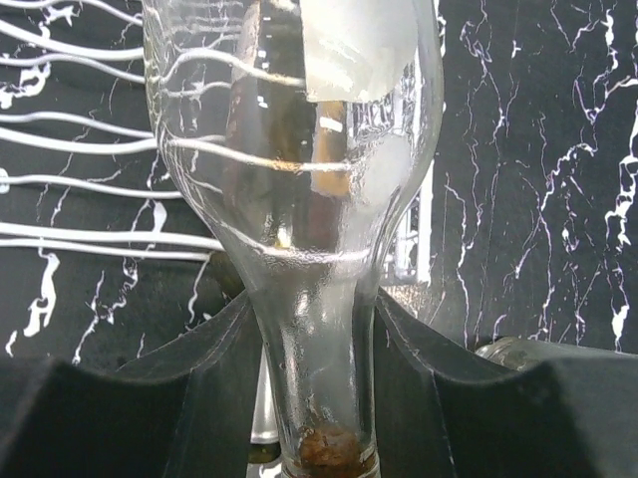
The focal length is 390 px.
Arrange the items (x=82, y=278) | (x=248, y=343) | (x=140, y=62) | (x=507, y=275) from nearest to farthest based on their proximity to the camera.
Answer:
(x=248, y=343) → (x=82, y=278) → (x=140, y=62) → (x=507, y=275)

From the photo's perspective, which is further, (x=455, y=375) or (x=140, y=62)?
(x=140, y=62)

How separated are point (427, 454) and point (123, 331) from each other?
0.768 feet

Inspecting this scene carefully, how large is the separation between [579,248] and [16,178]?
0.421 meters

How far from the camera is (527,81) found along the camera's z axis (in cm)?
33.2

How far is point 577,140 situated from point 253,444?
0.349 meters

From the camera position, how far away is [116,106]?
0.267m

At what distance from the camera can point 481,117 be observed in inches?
12.58

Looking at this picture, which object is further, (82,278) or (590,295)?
(590,295)

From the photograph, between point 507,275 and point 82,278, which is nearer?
point 82,278

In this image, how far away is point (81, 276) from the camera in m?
0.251

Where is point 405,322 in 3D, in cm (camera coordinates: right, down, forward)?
(2.3, 2.1, 10.5)

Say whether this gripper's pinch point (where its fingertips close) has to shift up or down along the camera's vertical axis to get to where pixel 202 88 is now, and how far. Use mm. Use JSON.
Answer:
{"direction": "up", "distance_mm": 67}

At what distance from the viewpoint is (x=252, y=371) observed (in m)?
0.122

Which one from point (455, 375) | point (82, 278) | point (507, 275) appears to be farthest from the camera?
point (507, 275)

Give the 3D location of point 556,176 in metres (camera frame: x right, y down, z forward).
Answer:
(0.200, -0.056, 0.326)

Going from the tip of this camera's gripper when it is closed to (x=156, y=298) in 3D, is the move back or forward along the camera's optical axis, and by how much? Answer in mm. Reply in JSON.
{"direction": "forward", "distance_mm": 109}

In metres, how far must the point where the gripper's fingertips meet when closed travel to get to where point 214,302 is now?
0.136

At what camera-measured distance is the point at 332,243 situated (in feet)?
0.414

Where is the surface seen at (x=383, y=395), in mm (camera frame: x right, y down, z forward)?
(18, 44, 113)

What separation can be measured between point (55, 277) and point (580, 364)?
0.944ft

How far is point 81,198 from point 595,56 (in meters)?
0.440

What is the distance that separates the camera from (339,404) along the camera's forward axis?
0.388ft

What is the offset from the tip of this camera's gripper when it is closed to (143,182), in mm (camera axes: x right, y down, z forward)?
(-118, -61, 115)

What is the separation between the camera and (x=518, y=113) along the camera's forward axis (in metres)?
0.327

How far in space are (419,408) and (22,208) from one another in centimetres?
27.9

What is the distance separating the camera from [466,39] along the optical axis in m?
0.326
